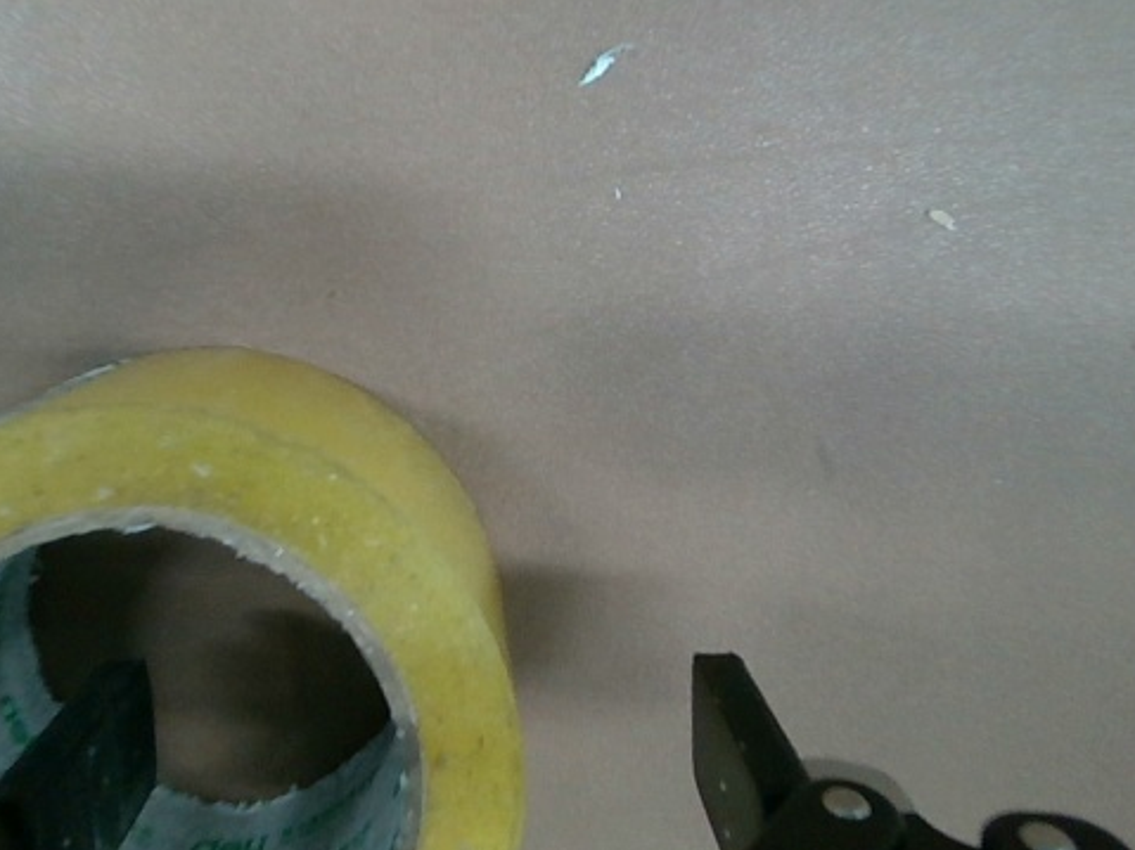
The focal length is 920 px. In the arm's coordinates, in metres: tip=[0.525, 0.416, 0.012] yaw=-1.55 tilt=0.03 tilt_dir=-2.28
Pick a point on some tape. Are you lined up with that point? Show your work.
Tape: at (316, 481)
Where the gripper would land: (423, 673)
Offset right in the image ≈ -0.012 m
Offset up in the image ≈ 0.046 m
Image right, in the arm's axes = (cos(yaw), sin(yaw)) = (cos(-1.55), sin(-1.55)) = (0.021, -1.000)
Image up, in the arm's axes = (-sin(yaw), cos(yaw)) = (1.000, 0.021)
Move = offset right × image right + offset up × image up = -0.012 × (0.021, -1.000) + 0.046 × (1.000, 0.021) = (0.046, 0.013) m
Target = tip + move = (0.525, 0.416) + (0.046, 0.013) = (0.571, 0.429) m
Distance to move = √(0.046² + 0.013²) = 0.048 m
Lined up (within 0.02 m)? 0.048 ≥ 0.02, so no
